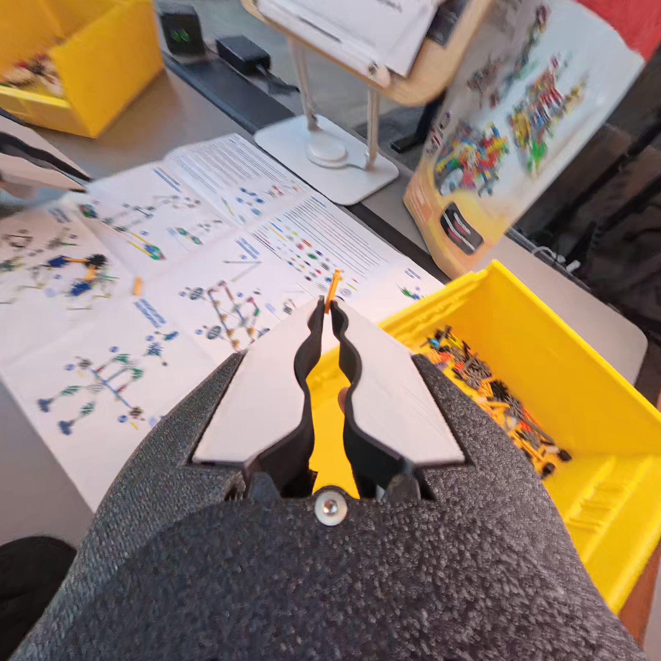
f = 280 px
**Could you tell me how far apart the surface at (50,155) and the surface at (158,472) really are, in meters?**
0.431 meters

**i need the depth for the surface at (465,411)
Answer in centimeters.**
7.6 centimeters

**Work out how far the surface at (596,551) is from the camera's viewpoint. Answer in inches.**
7.5 inches

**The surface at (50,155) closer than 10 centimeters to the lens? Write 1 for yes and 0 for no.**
0

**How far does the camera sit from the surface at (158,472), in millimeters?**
61 millimeters

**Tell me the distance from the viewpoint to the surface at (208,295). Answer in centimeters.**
32.9 centimeters

